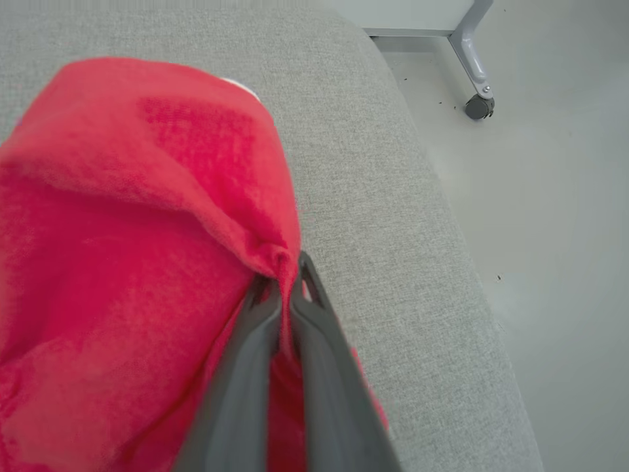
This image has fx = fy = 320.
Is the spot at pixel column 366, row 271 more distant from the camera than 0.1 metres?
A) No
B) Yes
B)
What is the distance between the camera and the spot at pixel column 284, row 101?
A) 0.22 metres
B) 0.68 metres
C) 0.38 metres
A)
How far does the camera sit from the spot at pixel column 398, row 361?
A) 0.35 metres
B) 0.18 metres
B)
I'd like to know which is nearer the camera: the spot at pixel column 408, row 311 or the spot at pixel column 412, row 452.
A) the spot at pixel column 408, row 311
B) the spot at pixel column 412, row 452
B)
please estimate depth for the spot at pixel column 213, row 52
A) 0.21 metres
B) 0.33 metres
A)
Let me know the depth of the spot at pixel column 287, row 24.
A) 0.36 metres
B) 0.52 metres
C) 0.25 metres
C)
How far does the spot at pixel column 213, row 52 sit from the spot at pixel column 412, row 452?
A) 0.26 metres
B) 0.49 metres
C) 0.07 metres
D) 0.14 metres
A)
